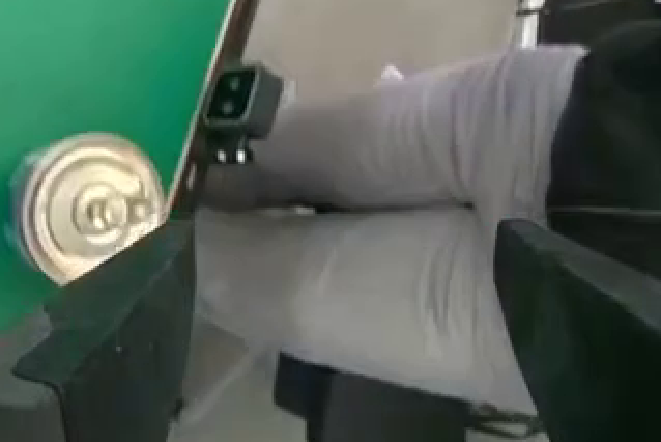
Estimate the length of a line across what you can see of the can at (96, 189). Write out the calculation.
Real size ≈ 8.3 cm
Edge pixels: (13, 242), (146, 158)
Apparent size = √((146 - 13)² + (242 - 158)²) = 157 px
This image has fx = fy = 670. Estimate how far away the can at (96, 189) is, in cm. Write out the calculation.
Depth = focal length · real size / apparent size = 670 · 8.3 / 157 = 35.4 cm
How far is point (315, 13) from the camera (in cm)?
170.9
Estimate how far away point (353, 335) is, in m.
0.709
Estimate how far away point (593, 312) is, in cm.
7.8
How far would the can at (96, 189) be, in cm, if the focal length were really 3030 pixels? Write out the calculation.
Depth = focal length · real size / apparent size = 3030 · 8.3 / 157 = 160.2 cm
